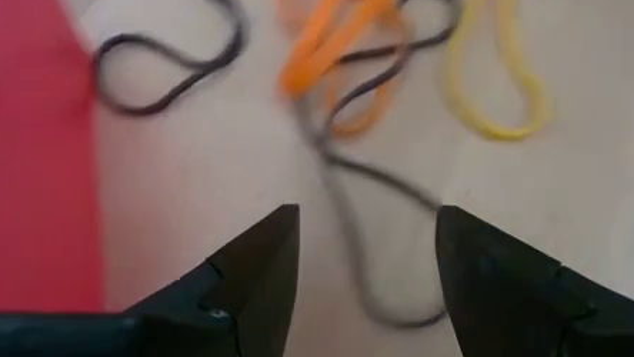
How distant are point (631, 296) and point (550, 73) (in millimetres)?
76

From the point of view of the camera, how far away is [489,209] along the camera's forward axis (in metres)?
0.141

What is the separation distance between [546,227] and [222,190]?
0.326ft

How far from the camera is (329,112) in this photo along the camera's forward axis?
15.4cm

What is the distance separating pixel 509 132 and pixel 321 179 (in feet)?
0.209

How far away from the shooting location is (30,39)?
12.4 centimetres

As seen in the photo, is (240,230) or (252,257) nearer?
(252,257)

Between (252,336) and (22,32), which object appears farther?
(22,32)

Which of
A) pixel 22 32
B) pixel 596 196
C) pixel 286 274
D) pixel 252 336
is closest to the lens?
pixel 252 336

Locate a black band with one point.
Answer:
[351,183]

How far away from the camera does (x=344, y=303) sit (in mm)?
132

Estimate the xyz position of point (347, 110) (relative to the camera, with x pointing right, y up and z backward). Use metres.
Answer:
(0.010, 0.023, -0.154)

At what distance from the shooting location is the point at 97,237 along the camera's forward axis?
0.139 m

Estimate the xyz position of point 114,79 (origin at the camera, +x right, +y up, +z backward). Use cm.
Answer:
(-7.0, 3.5, -15.9)

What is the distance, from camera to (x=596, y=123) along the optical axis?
0.498ft

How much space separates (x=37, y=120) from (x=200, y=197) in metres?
0.049

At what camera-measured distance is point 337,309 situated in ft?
0.432

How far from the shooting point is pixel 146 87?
158 mm
